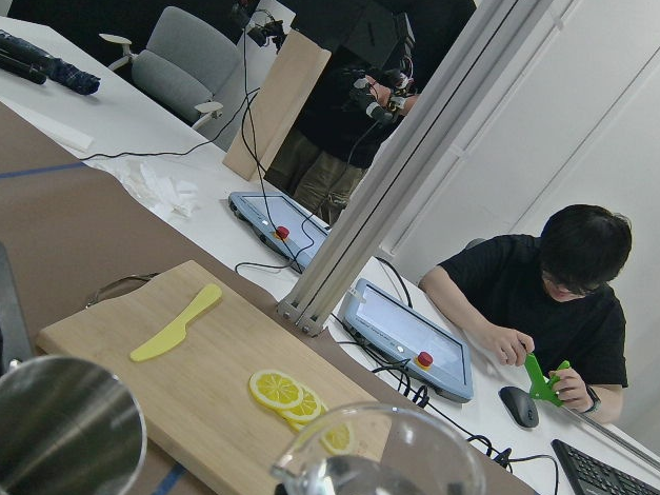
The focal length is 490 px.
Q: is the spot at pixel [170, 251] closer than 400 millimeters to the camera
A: No
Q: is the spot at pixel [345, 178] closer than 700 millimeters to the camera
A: No
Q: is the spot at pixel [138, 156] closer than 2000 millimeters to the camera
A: Yes
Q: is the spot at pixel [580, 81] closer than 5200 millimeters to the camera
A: Yes
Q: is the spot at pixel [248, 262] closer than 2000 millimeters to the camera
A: Yes
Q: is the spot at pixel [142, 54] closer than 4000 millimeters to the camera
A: Yes
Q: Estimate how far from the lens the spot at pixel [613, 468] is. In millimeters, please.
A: 1057 millimeters
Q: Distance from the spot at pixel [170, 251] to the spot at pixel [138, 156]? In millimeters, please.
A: 526 millimeters
